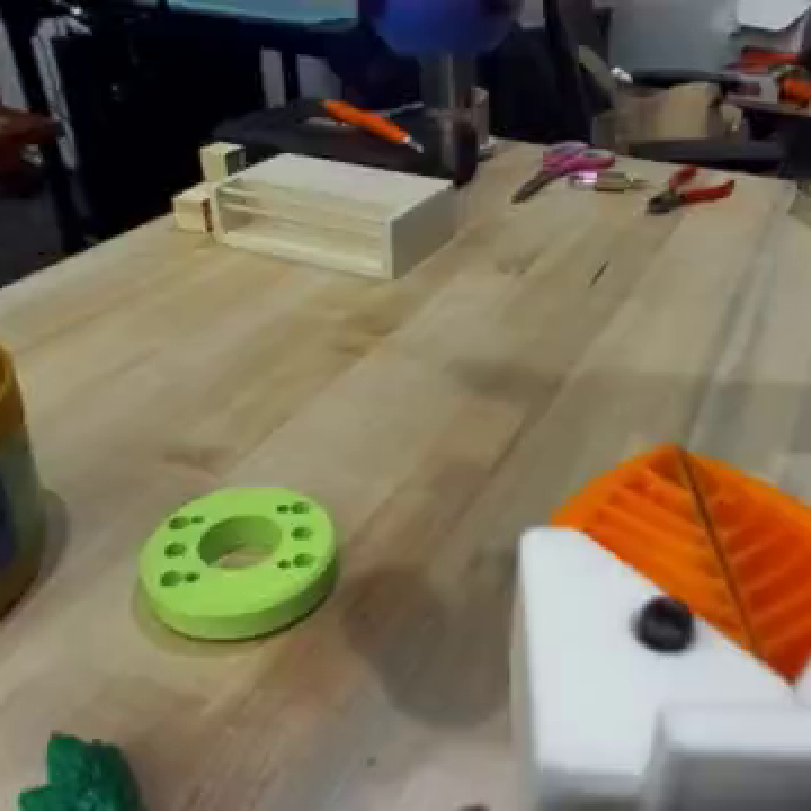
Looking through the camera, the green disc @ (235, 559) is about 396 mm away.
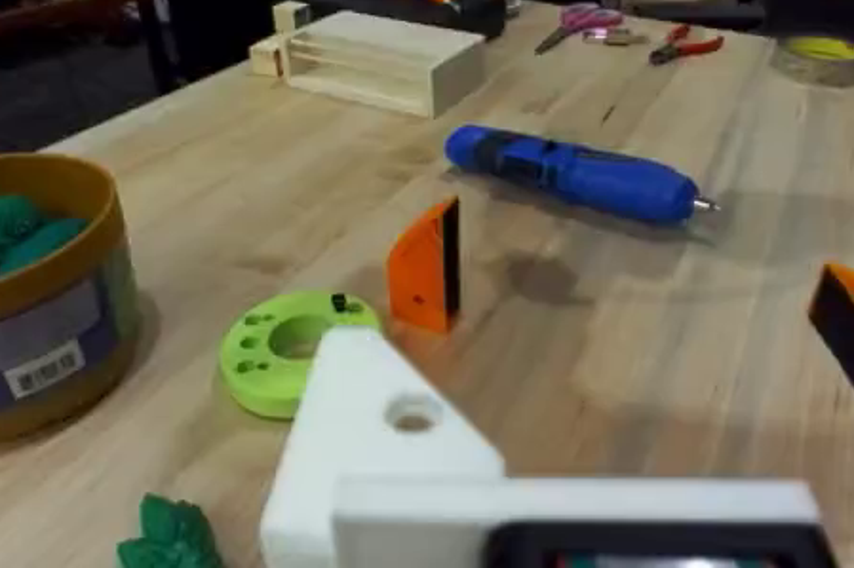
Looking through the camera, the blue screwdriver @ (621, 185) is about 508 mm away.
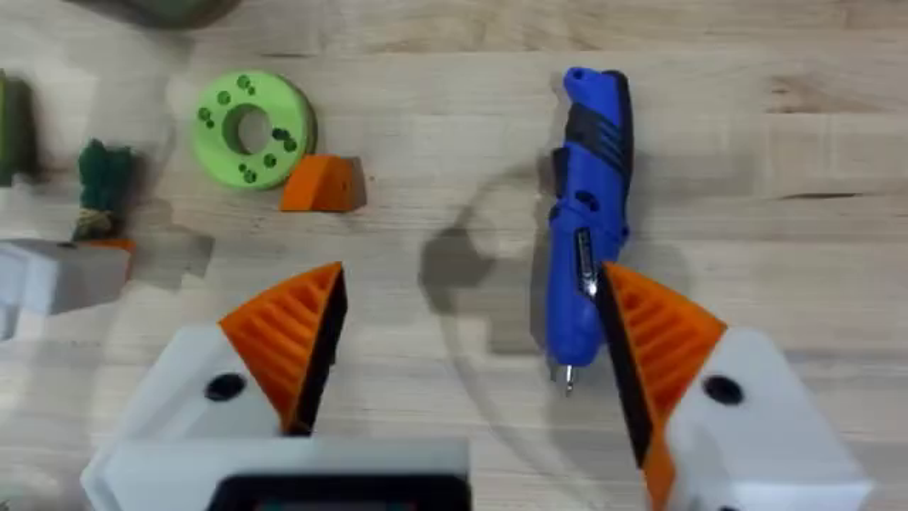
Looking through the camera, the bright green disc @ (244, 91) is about 380 mm away.
